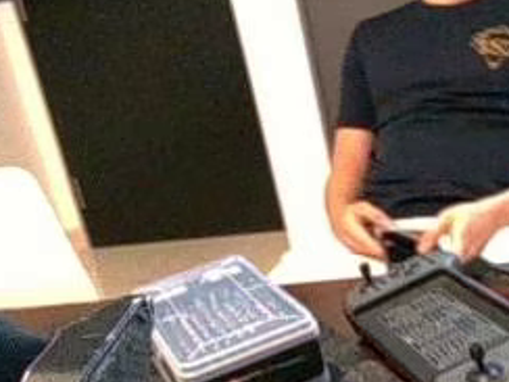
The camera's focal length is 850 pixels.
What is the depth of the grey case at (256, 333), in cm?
49.2
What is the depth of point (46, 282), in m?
1.274
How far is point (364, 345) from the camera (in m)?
0.559
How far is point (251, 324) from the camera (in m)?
0.508
